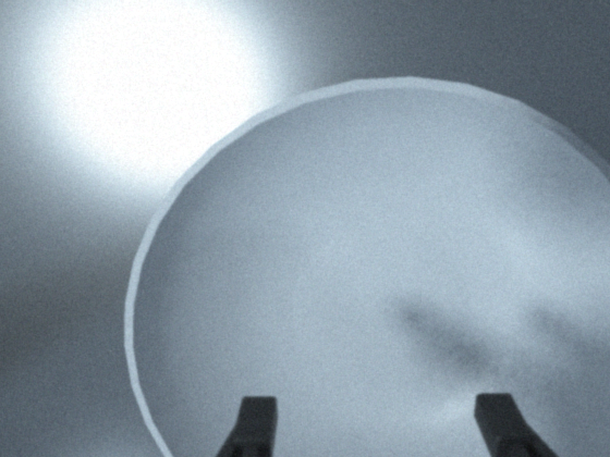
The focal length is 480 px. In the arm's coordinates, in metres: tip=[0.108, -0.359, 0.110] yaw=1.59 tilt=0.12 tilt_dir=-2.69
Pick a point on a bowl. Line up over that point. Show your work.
Bowl: at (398, 301)
Spot straight below the gripper: (366, 279)
Gap right in the image ≈ 0.015 m
Gap up in the image ≈ -0.010 m
Image right, in the arm's axes = (cos(yaw), sin(yaw)) = (cos(1.59), sin(1.59)) = (-0.019, 1.000)
Image up, in the arm's axes = (-sin(yaw), cos(yaw)) = (-1.000, -0.019)
Move = gap right * image right + gap up * image up = 0.015 * (-0.019, 1.000) + (-0.010) * (-1.000, -0.019) = (0.010, 0.015) m
New position = tip + move = (0.108, -0.359) + (0.010, 0.015) = (0.118, -0.344) m
Length of the move = sqrt(0.010^2 + 0.015^2) = 0.018 m
Lined up to begin with (within 0.02 m)? 0.018 < 0.02, so yes
